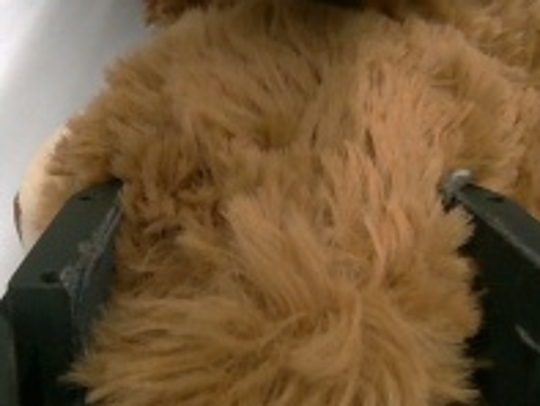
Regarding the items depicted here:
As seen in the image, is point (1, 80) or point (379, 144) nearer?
point (379, 144)

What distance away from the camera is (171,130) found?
9.7 cm

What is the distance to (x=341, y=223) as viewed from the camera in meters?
0.085

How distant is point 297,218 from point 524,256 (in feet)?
0.098

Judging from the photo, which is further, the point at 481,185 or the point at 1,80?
the point at 1,80

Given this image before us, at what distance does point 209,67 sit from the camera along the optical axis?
106 millimetres

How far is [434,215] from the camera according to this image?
0.292ft

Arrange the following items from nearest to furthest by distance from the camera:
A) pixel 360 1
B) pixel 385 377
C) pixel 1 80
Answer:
pixel 385 377 → pixel 360 1 → pixel 1 80

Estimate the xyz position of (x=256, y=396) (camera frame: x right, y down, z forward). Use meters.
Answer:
(-0.002, 0.023, 0.072)

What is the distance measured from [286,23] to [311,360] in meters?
0.069

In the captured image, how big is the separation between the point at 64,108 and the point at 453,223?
0.178 m

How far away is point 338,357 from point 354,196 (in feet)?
0.079

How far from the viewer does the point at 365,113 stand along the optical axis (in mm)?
95

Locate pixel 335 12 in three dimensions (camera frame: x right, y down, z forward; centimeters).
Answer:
(1.3, -3.7, 11.6)

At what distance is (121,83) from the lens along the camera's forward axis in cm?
11.4

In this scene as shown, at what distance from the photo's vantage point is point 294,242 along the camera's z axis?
0.082 metres

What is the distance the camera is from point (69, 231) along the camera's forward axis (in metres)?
0.082

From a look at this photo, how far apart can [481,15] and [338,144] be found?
50mm

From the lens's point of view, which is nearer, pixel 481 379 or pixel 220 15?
pixel 481 379

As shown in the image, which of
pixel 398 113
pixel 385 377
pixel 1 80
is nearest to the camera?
pixel 385 377

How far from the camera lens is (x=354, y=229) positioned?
84mm

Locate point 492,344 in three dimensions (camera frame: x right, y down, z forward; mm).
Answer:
(30, 19, 84)
